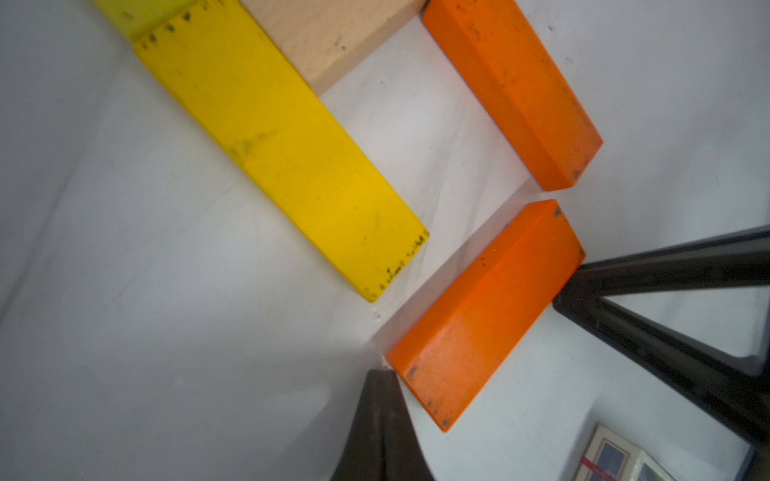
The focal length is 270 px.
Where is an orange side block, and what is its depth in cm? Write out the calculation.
Position in the image: (450, 353)
Endpoints: (415, 394), (570, 227)
Span in pixels = sqrt((570 - 415)^2 + (394 - 227)^2) = 228 px
Actual span ≈ 8.5 cm
Depth = focal length * actual span / span in pixels = 270 * 8.5 / 228 = 10.1 cm
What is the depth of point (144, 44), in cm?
6.6
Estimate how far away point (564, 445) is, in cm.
12.5
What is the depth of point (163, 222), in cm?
7.8
